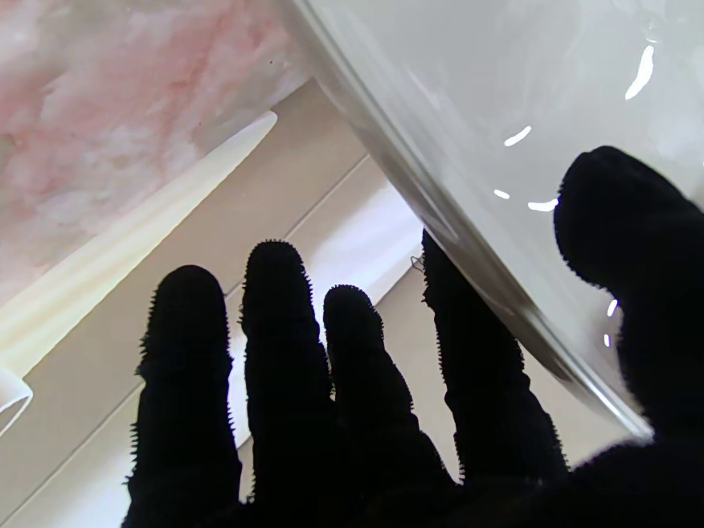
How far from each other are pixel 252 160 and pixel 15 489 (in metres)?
0.270

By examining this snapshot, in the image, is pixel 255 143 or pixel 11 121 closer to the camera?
pixel 11 121

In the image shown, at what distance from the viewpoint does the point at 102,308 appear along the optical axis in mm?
325

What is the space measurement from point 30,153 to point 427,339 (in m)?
0.260

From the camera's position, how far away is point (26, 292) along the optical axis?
1.074 feet

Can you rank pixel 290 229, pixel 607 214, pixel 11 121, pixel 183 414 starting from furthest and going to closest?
pixel 290 229 > pixel 11 121 > pixel 183 414 > pixel 607 214

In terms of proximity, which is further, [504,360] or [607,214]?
[504,360]

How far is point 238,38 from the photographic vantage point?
26.4 centimetres

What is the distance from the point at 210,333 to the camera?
10.8cm

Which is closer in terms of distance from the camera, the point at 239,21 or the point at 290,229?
the point at 239,21

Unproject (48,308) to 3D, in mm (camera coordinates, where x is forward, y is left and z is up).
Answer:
(325, 209, -31)

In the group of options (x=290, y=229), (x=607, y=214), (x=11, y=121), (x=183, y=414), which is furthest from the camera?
(x=290, y=229)

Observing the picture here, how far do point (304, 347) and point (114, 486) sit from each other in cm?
27.8

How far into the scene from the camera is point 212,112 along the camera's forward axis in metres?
0.303

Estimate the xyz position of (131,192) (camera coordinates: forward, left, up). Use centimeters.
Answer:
(31.5, 14.9, 4.9)

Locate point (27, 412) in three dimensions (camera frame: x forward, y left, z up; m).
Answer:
(0.313, 0.215, -0.100)

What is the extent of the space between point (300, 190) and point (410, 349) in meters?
0.144

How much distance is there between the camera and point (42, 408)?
1.027 ft

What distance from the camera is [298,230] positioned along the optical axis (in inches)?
12.90

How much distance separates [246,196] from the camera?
1.103ft

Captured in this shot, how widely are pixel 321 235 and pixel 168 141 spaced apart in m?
0.116

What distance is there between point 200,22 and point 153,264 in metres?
0.167

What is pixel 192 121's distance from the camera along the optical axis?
0.297 meters
